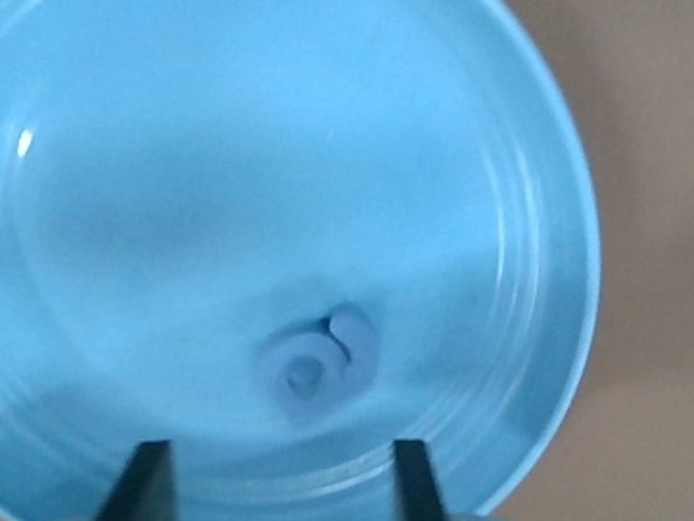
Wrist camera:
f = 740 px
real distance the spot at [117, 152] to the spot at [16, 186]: 0.03 metres
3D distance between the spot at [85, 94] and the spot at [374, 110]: 0.08 metres
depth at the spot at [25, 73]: 0.19 metres
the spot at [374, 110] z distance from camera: 0.18 metres
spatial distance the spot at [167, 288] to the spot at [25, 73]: 0.07 metres
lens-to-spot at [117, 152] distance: 0.19 metres
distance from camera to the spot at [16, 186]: 0.20 metres
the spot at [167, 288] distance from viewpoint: 0.21 metres
